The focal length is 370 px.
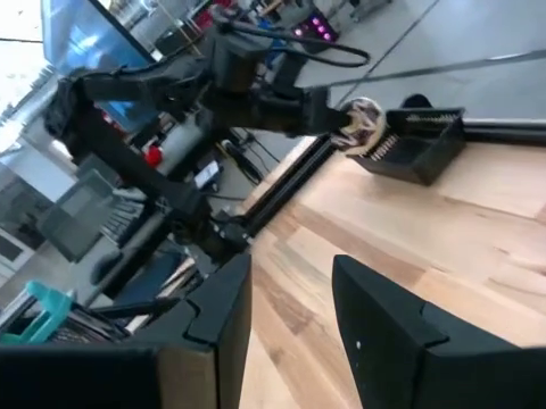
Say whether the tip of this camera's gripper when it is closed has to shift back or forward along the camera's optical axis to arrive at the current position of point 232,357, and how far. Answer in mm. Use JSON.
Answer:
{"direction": "back", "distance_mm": 37}

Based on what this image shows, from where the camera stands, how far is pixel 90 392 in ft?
0.118

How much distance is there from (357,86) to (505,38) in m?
1.265

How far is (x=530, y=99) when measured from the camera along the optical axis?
1.874 meters

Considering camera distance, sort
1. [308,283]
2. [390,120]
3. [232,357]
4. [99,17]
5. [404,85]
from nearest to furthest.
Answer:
[232,357] → [308,283] → [390,120] → [99,17] → [404,85]

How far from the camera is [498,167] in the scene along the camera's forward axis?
1.503ft

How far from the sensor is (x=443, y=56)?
2789 mm

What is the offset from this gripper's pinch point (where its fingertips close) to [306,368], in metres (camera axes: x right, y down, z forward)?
(0.033, 0.174, 0.326)

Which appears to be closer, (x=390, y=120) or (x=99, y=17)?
(x=390, y=120)

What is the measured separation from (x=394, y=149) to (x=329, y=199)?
137mm

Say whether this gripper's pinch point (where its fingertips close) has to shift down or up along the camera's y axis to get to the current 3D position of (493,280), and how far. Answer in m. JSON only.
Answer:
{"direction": "down", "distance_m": 0.054}

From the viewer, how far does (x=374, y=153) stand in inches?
24.61

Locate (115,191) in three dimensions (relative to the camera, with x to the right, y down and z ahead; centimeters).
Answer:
(-58.2, -4.8, 134.7)

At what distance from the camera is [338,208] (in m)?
0.626

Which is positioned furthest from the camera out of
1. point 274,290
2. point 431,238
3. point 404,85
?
point 404,85

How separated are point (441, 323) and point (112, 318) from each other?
71.0cm

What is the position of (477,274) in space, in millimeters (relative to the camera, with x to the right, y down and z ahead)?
(207, 71, 381)

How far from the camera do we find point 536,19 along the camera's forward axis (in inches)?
91.36

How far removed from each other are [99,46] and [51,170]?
430.1 cm

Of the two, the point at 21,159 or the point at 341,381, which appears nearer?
the point at 341,381

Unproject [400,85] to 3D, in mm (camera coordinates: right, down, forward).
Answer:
(993, -924, 2916)

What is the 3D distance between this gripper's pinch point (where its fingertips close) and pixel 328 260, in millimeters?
449

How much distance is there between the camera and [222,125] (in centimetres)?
48.9

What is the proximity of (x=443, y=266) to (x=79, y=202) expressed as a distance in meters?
1.879

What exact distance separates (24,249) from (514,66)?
208.37 inches

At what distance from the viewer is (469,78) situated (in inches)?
92.94

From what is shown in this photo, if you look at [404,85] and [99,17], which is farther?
[404,85]
